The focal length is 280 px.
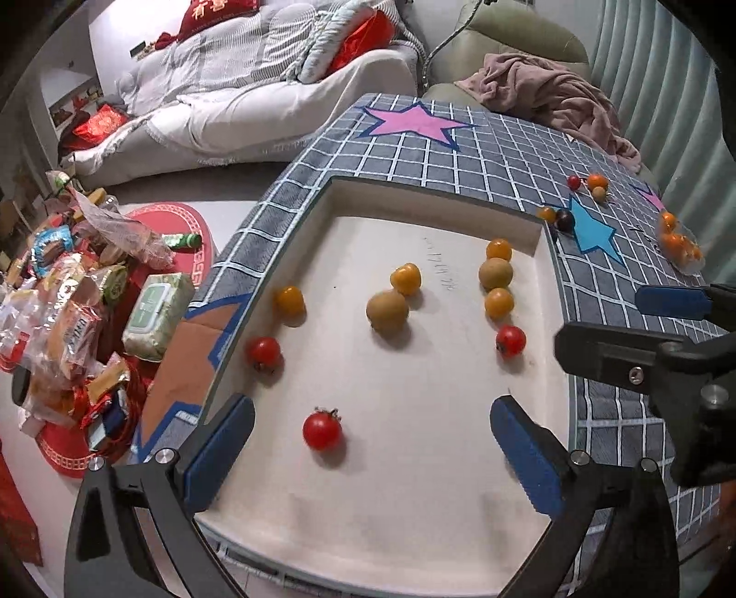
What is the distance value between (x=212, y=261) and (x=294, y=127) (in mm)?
706

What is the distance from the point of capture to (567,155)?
0.40m

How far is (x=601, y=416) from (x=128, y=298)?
67.1 centimetres

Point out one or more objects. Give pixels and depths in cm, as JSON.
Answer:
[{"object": "shallow white tray", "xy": [414, 482], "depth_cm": 14.1}, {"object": "sofa", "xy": [239, 106], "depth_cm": 83.5}]

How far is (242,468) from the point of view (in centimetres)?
14.3

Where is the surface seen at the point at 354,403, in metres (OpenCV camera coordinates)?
(-0.010, 0.054, 0.167)

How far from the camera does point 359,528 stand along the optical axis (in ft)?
0.42

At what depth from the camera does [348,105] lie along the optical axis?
0.75 metres

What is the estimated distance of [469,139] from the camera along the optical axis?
376 mm

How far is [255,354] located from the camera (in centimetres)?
16.7

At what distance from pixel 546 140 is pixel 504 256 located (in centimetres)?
45.1

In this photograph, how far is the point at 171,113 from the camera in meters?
0.91

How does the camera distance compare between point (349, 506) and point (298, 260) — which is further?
point (298, 260)

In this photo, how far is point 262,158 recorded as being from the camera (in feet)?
3.33

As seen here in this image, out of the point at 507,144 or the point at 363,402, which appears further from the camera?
the point at 507,144

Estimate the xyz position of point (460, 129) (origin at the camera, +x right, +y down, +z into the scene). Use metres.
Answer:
(0.155, -0.320, 0.398)

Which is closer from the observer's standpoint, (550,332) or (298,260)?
(550,332)

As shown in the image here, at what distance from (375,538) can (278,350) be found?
0.429 ft
